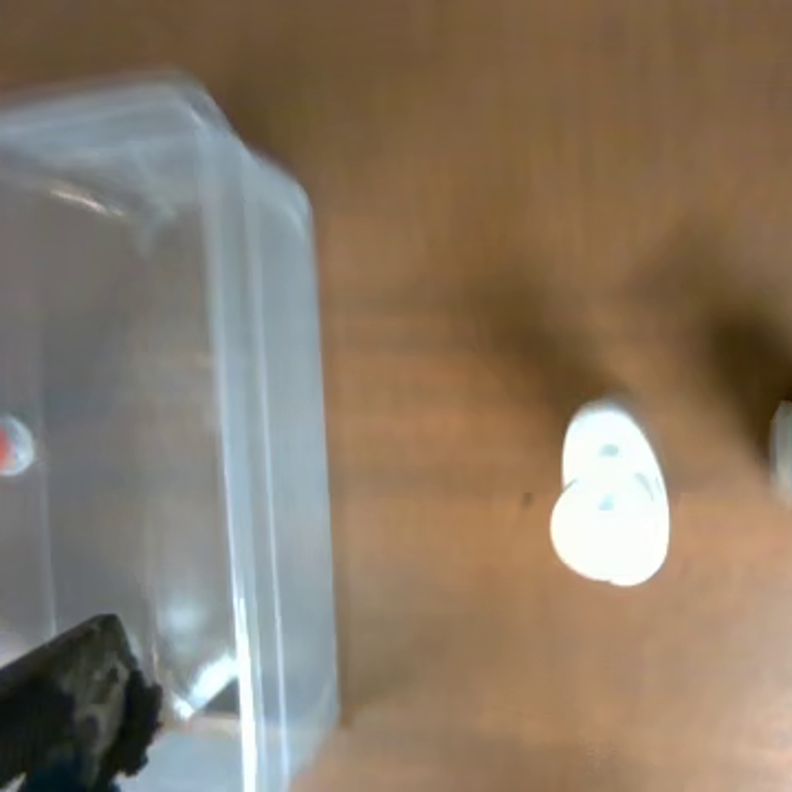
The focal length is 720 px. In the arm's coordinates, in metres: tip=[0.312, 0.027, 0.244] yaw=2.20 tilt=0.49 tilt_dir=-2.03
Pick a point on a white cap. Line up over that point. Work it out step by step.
White cap: at (612, 507)
Where the gripper would land: (563, 517)
Error right in the image ≈ 0.014 m
Error up in the image ≈ 0.004 m
Image right, in the arm's axes = (cos(yaw), sin(yaw)) = (cos(2.20), sin(2.20)) = (-0.589, 0.808)
Image up, in the arm's axes = (-sin(yaw), cos(yaw)) = (-0.808, -0.589)
Move = error right × image right + error up × image up = 0.014 × (-0.589, 0.808) + 0.004 × (-0.808, -0.589) = (-0.011, 0.009) m
Goal = tip + move = (0.312, 0.027) + (-0.011, 0.009) = (0.301, 0.036) m
Length of the move = √((-0.011)² + 0.009²) = 0.014 m
Lined up already (within 0.02 m)? 0.014 < 0.02, so yes
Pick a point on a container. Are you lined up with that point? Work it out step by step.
Container: at (133, 227)
Where the gripper would land: (563, 517)
Error right in the image ≈ -0.260 m
Error up in the image ≈ 0.129 m
Image right, in the arm's axes = (cos(yaw), sin(yaw)) = (cos(2.20), sin(2.20)) = (-0.589, 0.808)
Image up, in the arm's axes = (-sin(yaw), cos(yaw)) = (-0.808, -0.589)
Move = error right × image right + error up × image up = -0.260 × (-0.589, 0.808) + 0.129 × (-0.808, -0.589) = (0.049, -0.286) m
Goal = tip + move = (0.312, 0.027) + (0.049, -0.286) = (0.361, -0.259) m
Length of the move = √(0.049² + (-0.286)²) = 0.290 m
Lined up (within 0.02 m)? 0.290 ≥ 0.02, so no
